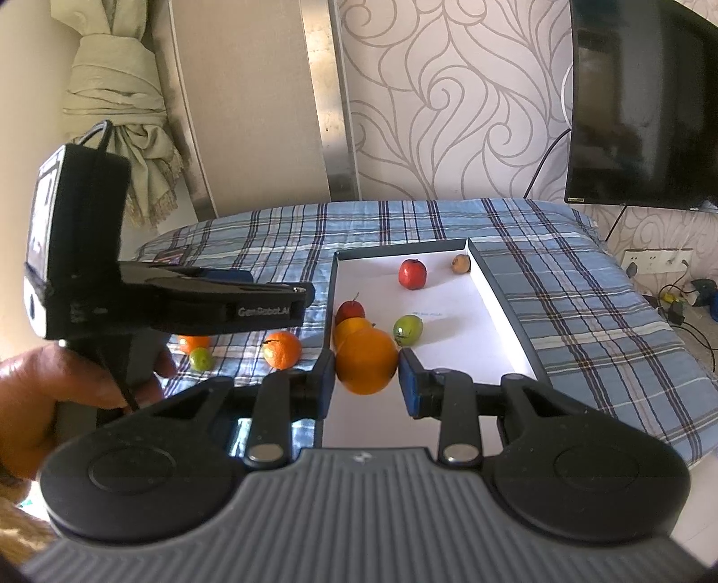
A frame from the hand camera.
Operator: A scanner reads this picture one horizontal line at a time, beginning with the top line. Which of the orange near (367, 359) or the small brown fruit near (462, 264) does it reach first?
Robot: The small brown fruit.
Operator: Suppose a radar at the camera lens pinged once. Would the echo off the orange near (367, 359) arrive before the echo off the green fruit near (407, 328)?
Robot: Yes.
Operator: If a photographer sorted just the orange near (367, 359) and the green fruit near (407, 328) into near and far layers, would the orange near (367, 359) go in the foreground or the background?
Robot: The foreground.
